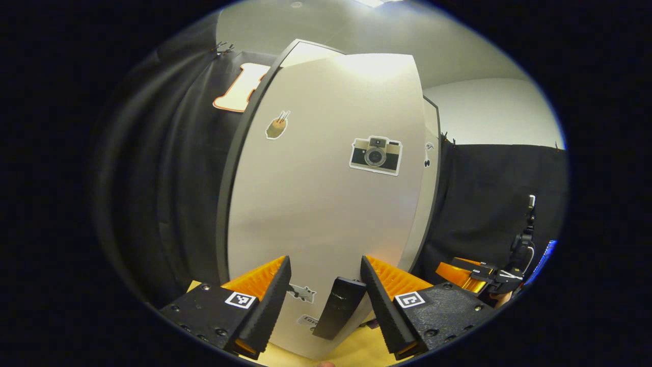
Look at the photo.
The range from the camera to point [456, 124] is 1.269 metres.
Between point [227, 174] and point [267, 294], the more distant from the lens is point [227, 174].
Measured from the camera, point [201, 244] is 0.450 metres away.
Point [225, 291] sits 0.062 metres from the camera.
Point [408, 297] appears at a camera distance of 0.061 metres.
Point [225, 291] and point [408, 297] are 0.105 metres apart.
